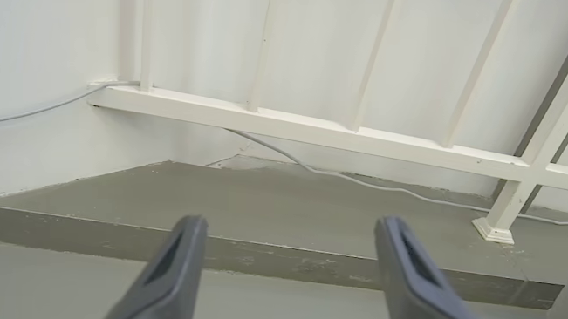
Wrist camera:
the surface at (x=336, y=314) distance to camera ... 722 millimeters
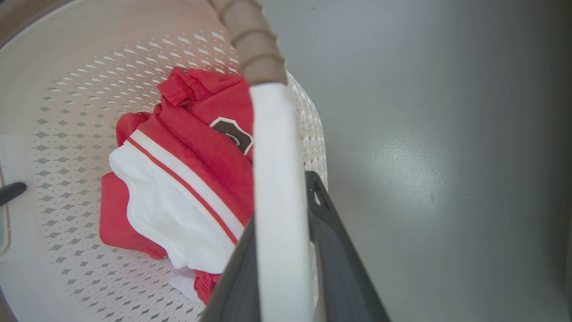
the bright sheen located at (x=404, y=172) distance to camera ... 190 millimeters
